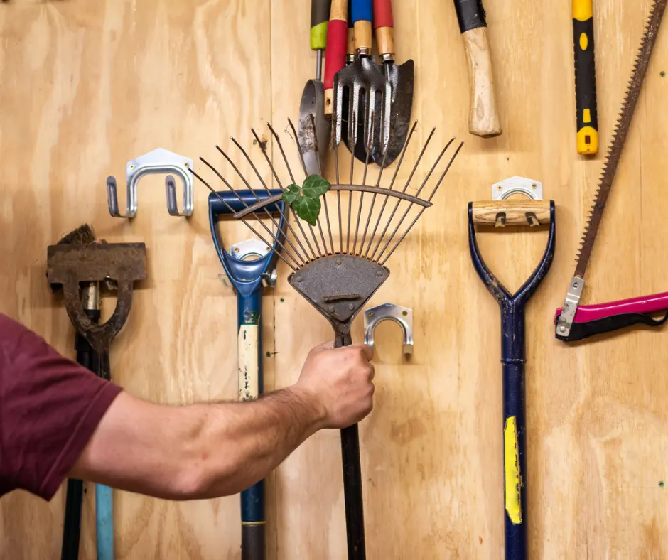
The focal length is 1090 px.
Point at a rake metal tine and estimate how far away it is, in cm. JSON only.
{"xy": [306, 175], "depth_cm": 145.0}
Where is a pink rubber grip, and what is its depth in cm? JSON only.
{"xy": [335, 50], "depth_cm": 142.1}
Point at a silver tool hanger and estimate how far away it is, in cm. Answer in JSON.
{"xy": [153, 167], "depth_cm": 150.5}
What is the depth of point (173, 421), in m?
1.083
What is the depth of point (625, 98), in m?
1.397
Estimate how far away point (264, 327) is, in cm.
146.9
